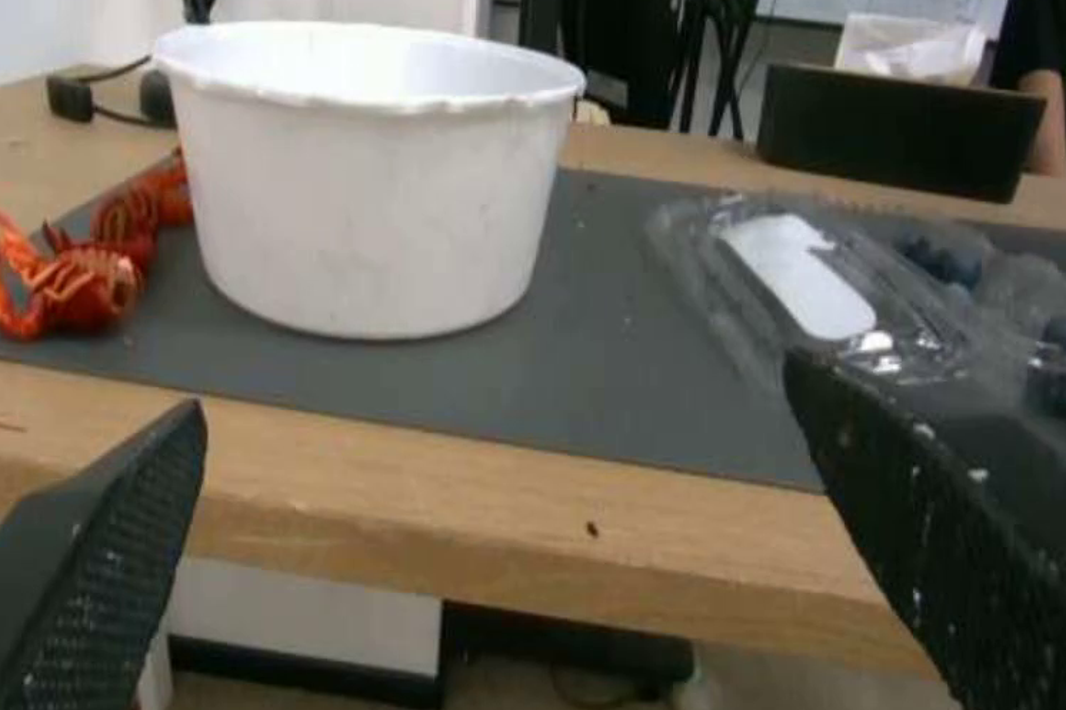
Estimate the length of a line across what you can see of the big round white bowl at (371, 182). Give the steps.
Real size ≈ 17.3 cm
Opposite edges: (188, 170), (549, 194)
Size in the image = √((549 − 188)² + (194 − 170)²) = 362 px
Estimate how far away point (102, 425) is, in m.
0.268
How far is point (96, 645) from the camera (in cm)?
8.3
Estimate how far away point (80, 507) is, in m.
0.085
